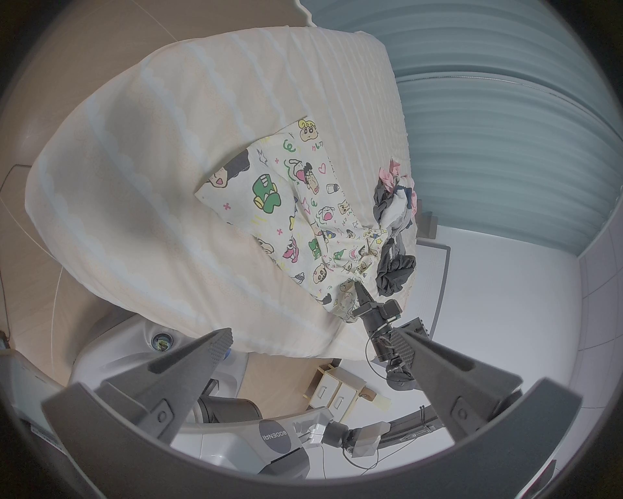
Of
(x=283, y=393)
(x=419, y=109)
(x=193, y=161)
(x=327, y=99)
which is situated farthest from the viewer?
(x=283, y=393)

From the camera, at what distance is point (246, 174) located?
0.545 ft

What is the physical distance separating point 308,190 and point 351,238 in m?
0.20

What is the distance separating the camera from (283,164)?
248 mm

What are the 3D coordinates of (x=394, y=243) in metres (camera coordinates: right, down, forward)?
(0.456, -0.031, 0.858)

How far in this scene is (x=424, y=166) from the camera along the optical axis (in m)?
1.33

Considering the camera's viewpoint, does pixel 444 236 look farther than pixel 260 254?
Yes

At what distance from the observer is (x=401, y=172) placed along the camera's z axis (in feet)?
2.94

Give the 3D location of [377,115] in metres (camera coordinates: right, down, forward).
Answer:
(0.262, -0.525, 0.528)

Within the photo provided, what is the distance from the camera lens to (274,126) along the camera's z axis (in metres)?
0.23

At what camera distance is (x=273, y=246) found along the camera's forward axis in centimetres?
22.9

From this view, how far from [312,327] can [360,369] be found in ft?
5.02

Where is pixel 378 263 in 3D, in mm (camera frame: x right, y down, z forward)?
(322, 70, 772)

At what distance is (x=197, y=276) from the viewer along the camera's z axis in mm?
178

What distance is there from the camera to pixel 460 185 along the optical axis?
1230 mm

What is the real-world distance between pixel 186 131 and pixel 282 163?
0.473 feet

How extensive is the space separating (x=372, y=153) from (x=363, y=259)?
0.38 m

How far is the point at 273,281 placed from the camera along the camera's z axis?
10.99 inches

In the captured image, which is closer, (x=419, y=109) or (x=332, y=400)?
(x=419, y=109)

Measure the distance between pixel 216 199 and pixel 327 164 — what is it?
0.25 meters

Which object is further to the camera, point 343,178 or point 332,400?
point 332,400

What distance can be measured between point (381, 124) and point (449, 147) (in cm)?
102.8

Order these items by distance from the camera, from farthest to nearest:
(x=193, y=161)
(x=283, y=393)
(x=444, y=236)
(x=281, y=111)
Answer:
1. (x=444, y=236)
2. (x=283, y=393)
3. (x=281, y=111)
4. (x=193, y=161)
